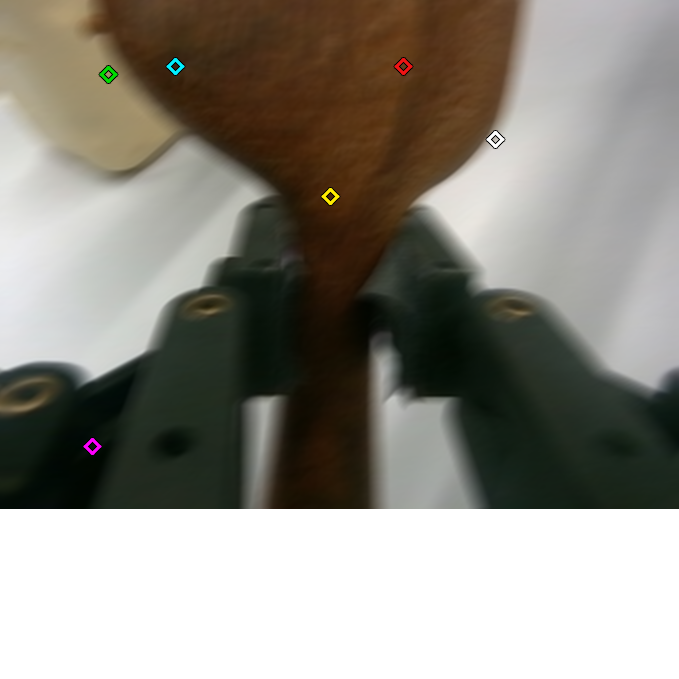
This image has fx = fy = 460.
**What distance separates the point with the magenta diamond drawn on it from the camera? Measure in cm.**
6.0

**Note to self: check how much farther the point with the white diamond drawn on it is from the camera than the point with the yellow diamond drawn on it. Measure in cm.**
15.0

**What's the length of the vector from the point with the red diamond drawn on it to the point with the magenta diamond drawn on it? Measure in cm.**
7.4

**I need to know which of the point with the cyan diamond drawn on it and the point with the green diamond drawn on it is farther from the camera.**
point with the green diamond drawn on it

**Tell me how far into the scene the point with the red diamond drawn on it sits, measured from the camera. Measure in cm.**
7.6

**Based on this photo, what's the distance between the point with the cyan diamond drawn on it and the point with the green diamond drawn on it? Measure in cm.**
13.7

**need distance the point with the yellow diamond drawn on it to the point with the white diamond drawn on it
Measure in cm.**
17.5

